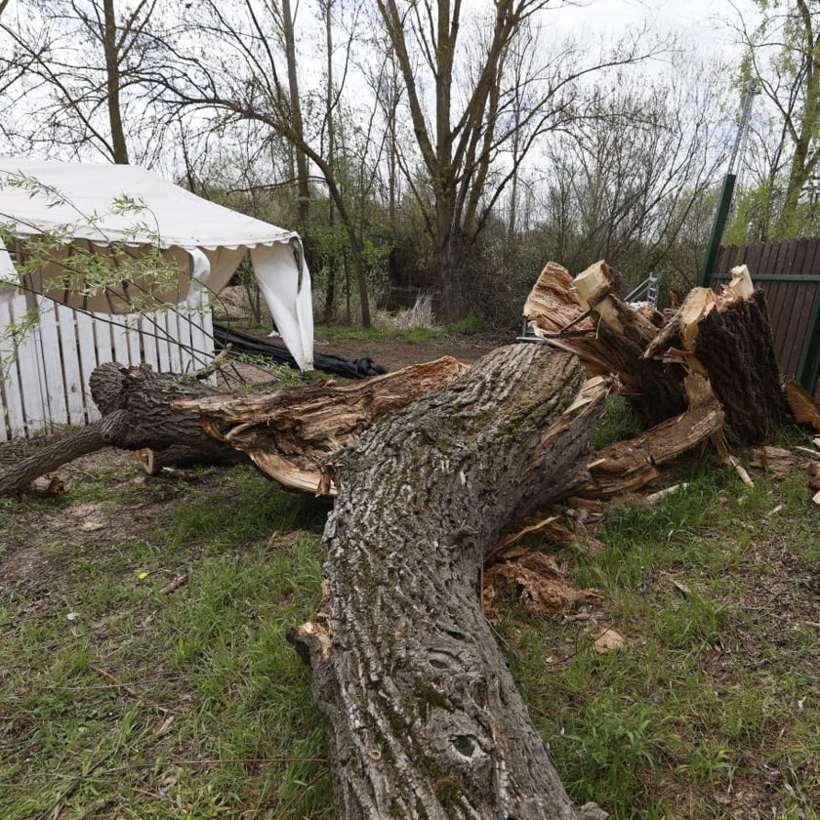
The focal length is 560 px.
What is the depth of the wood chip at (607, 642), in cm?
228.3
